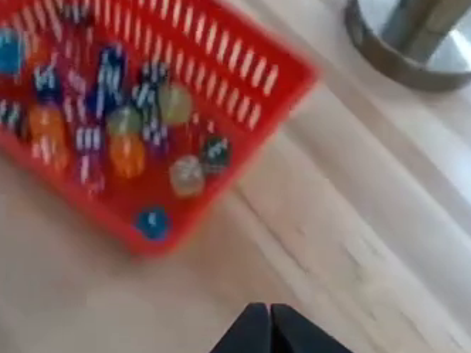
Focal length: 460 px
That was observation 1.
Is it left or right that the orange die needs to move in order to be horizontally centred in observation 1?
right

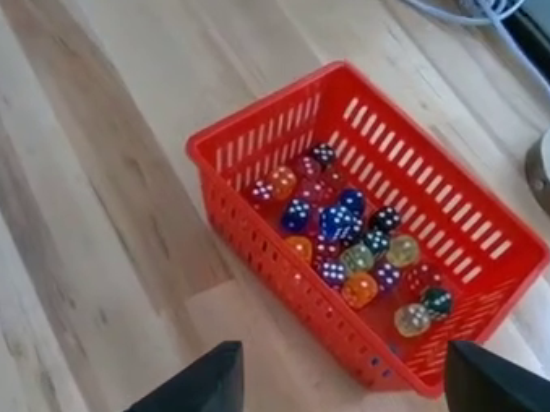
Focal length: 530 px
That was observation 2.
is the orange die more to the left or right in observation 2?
right

